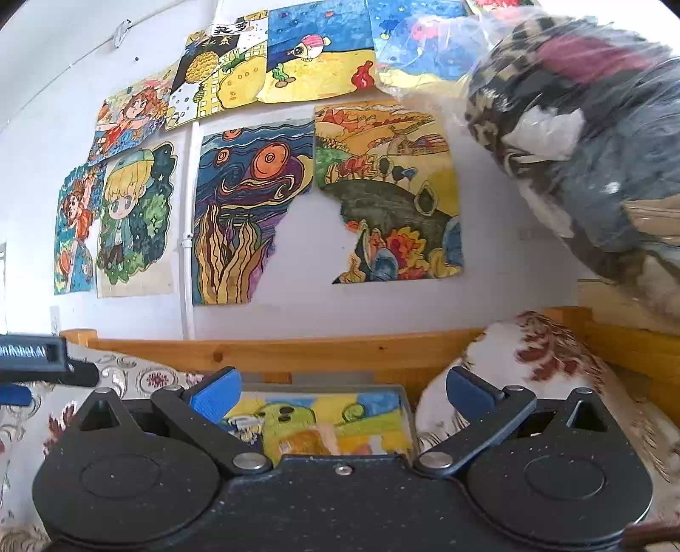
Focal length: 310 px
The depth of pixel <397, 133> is 21.8 inches.
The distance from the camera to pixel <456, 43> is 21.0 inches.
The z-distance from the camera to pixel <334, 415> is 18.1 inches.
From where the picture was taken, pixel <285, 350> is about 20.2 inches away.
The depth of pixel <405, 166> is 21.7 inches.
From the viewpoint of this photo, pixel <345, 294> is 22.4 inches away.
